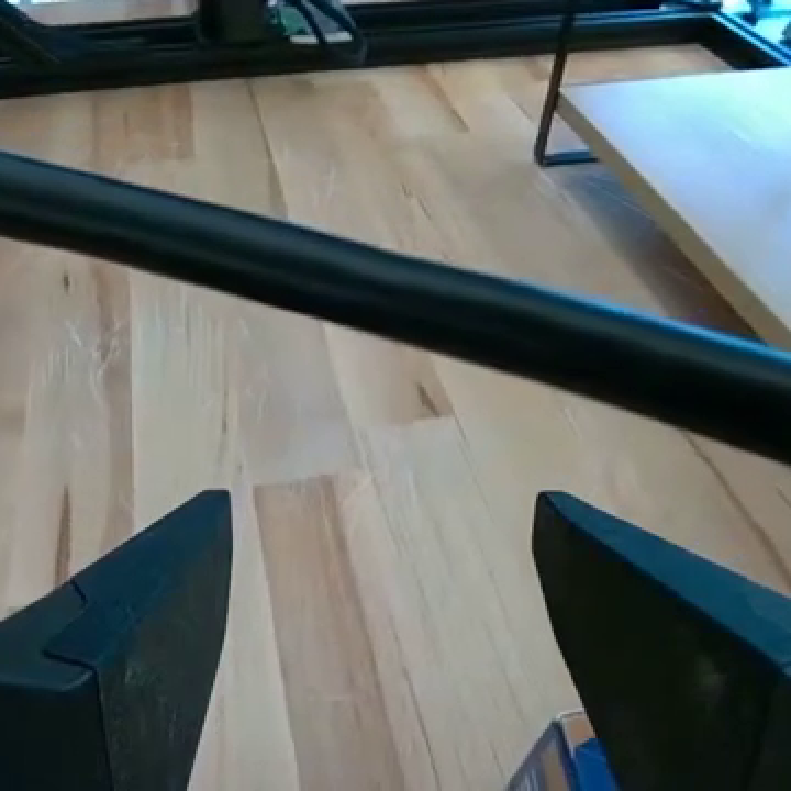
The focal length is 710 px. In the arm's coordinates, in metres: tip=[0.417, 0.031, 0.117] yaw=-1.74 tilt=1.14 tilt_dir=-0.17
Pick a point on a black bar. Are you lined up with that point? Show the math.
Black bar: pixel (618, 352)
Where the gripper would land if lowered vertically: (357, 781)
Offset right in the image ≈ 0.010 m
Offset up in the image ≈ -0.026 m, after correcting for the viewing angle (in raw pixels, the point is above the landing spot)
Image right, in the arm's axes = (cos(yaw), sin(yaw)) = (cos(-1.74), sin(-1.74)) = (-0.168, -0.986)
Image up, in the arm's axes = (-sin(yaw), cos(yaw)) = (0.986, -0.168)
Move = offset right × image right + offset up × image up = 0.010 × (-0.168, -0.986) + (-0.026) × (0.986, -0.168) = (-0.027, -0.005) m
Goal = tip + move = (0.417, 0.031) + (-0.027, -0.005) = (0.390, 0.026) m
Distance to move = √((-0.027)² + (-0.005)²) = 0.027 m
Lined up (within 0.02 m)? 0.027 ≥ 0.02, so no
